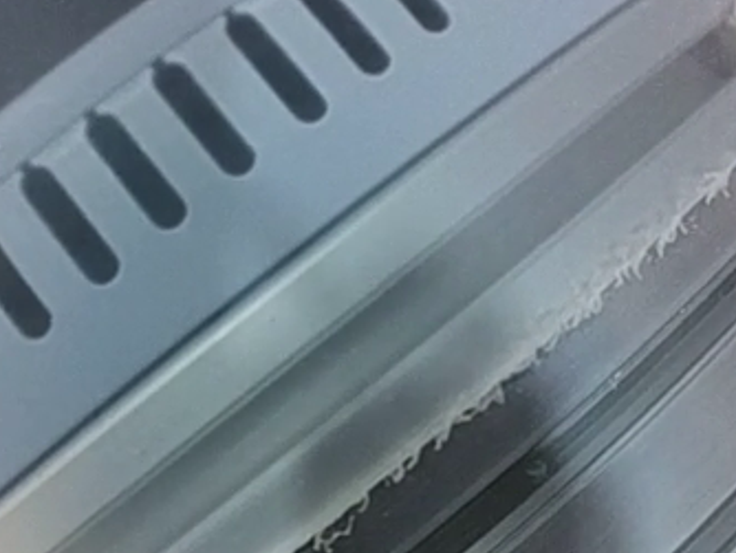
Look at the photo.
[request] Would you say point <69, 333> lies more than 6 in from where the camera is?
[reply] No.
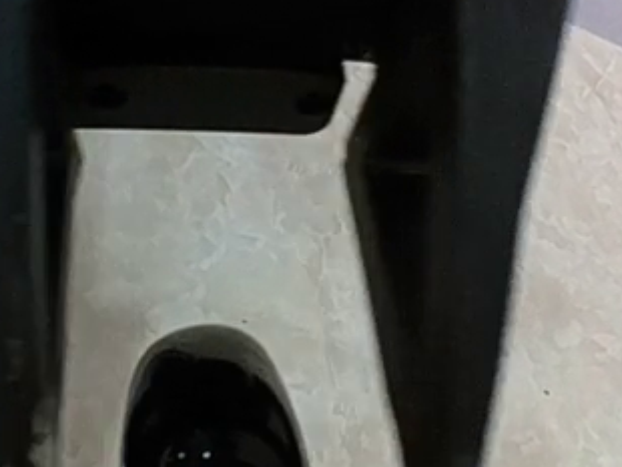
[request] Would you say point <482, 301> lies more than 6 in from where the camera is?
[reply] No.
